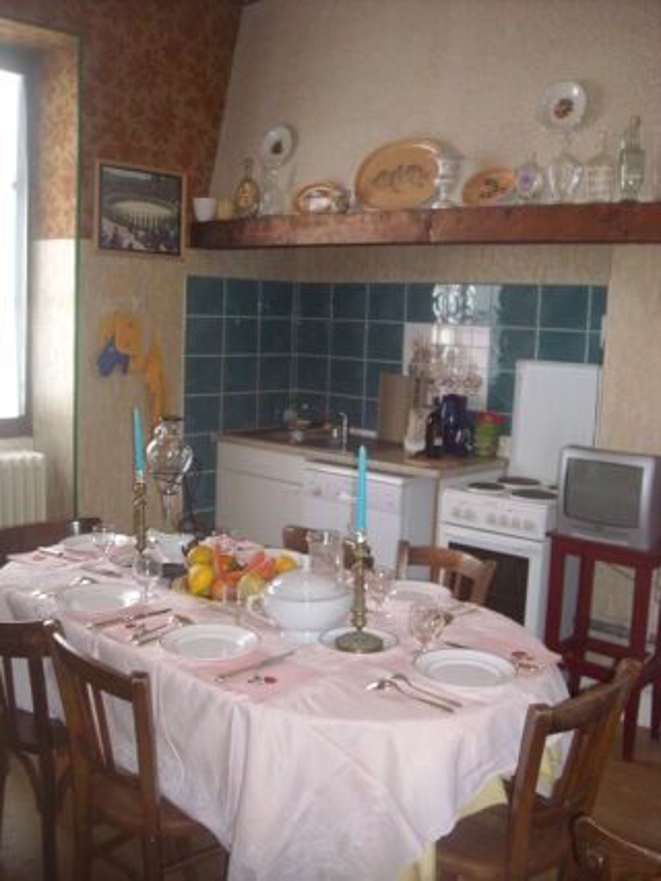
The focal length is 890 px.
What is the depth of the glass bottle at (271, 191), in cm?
426.5
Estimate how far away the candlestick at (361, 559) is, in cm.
230.8
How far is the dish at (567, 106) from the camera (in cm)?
316.1
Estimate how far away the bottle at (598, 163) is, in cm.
327.9
